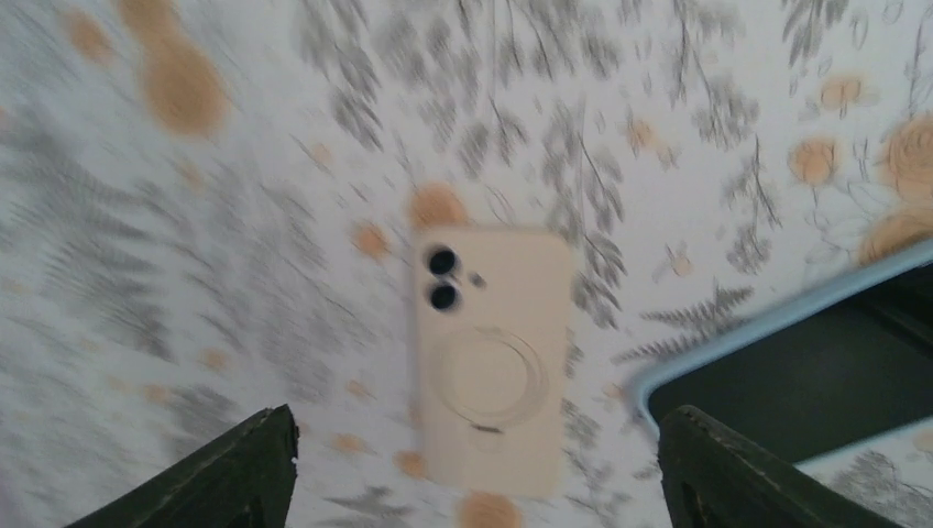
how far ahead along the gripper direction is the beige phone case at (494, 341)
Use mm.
135
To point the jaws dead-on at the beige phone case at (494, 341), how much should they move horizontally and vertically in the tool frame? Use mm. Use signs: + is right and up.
10, -70
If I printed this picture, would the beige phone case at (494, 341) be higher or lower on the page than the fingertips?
higher
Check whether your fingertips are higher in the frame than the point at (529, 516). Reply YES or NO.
YES
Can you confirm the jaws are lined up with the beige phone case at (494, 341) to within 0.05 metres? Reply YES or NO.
NO
